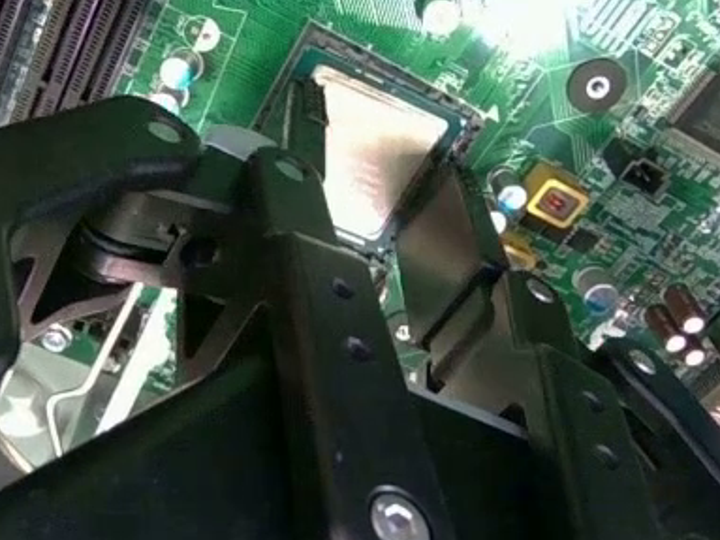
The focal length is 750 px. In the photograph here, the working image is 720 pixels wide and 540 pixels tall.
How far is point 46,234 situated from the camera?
0.09 m

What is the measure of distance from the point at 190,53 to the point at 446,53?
0.05 meters

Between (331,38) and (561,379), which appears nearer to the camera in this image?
(561,379)

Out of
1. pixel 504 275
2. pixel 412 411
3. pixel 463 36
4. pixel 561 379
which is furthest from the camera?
pixel 463 36

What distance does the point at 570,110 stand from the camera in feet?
0.52

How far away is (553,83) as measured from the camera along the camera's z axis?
15.4 centimetres

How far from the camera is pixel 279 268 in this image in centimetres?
9.1

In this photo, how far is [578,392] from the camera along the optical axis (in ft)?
0.33

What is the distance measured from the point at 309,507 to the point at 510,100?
111mm

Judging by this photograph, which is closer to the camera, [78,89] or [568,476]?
[568,476]

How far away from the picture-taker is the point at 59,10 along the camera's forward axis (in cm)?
13.6

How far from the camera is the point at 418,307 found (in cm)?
14.4

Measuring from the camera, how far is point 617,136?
0.16 metres

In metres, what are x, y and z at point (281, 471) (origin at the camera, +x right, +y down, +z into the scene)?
(-0.008, 0.019, 0.072)

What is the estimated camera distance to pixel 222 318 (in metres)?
0.10

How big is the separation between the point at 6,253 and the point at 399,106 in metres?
0.09

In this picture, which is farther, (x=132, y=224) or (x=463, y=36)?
(x=463, y=36)

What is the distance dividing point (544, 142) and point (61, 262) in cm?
10.5

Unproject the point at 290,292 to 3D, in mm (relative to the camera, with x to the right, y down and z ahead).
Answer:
(-8, 3, 87)

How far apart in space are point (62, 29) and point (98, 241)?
0.198 feet

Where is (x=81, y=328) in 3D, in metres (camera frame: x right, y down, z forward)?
(-0.070, 0.015, 0.184)

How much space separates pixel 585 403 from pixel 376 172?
0.245 ft

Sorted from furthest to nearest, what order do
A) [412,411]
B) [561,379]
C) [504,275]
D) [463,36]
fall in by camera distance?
[463,36]
[504,275]
[561,379]
[412,411]
